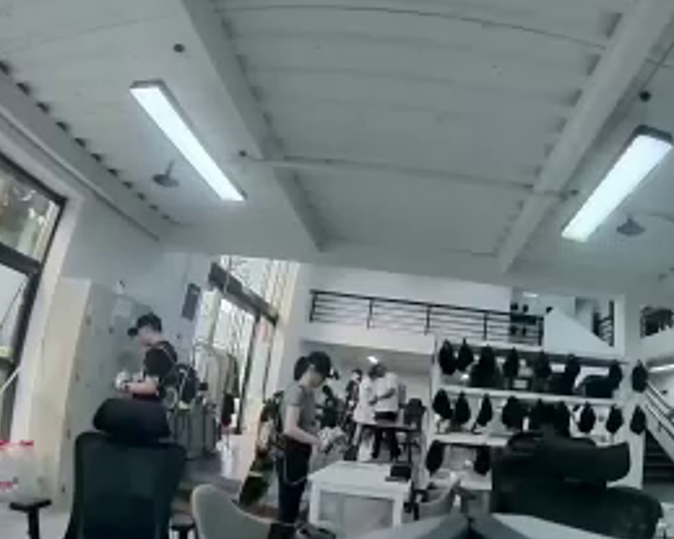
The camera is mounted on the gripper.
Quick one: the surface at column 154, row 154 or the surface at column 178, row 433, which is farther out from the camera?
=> The surface at column 178, row 433.
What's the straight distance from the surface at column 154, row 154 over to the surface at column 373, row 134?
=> About 1.89 m.
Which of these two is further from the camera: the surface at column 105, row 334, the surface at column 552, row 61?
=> The surface at column 105, row 334.
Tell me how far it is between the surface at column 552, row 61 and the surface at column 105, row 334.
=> About 3.81 m.
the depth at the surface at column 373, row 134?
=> About 2.56 m.
